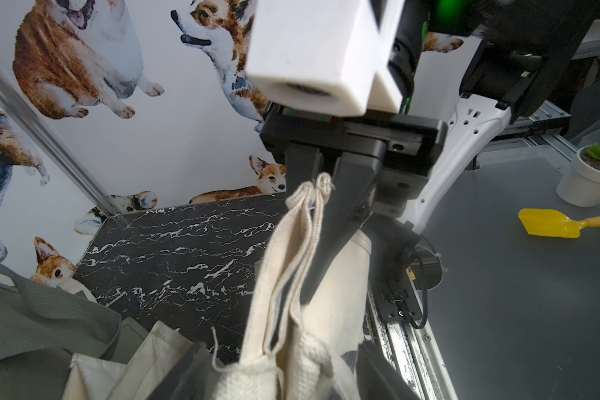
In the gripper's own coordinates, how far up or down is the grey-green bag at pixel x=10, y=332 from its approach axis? Move 10.6 centimeters down.
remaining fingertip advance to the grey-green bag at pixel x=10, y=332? That'd be 9.5 centimeters.
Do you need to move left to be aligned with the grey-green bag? yes
